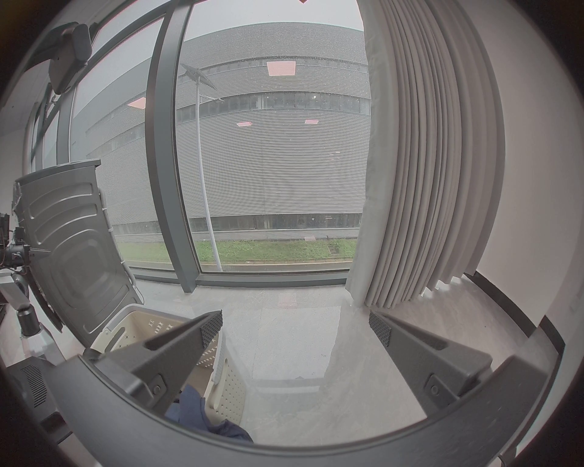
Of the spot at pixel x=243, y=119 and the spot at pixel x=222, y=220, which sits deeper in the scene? spot at pixel x=222, y=220
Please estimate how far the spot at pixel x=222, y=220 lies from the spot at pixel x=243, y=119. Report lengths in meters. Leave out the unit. 0.548
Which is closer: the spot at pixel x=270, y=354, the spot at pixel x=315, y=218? spot at pixel x=270, y=354
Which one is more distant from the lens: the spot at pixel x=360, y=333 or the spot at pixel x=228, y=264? spot at pixel x=228, y=264
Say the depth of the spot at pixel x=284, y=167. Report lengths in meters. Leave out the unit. 0.754
